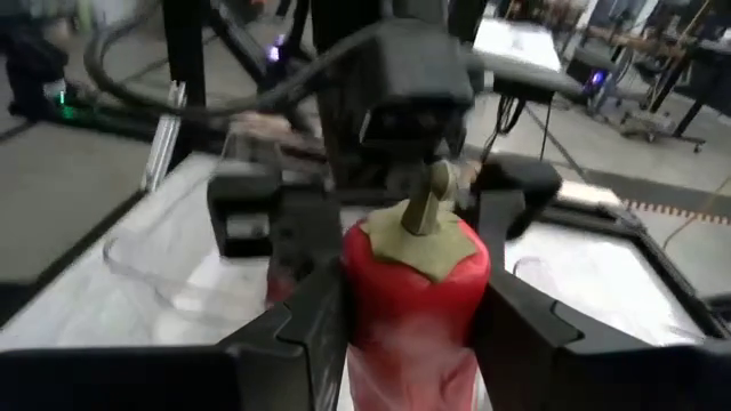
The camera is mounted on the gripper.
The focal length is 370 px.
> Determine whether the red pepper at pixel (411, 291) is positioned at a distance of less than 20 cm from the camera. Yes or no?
yes
